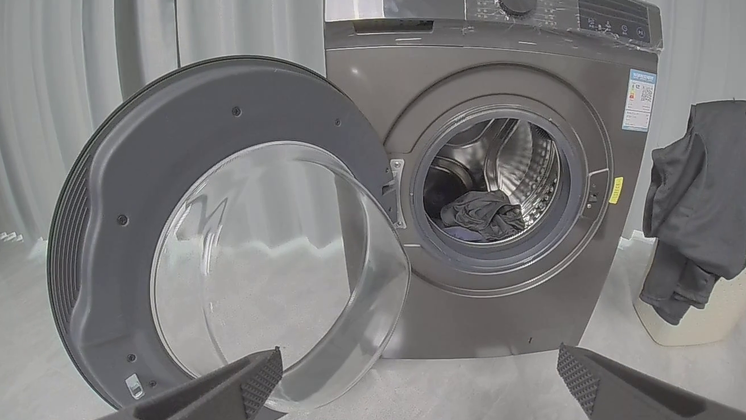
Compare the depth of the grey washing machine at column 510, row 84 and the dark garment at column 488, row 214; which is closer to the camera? grey washing machine
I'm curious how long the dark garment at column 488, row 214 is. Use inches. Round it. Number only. 8
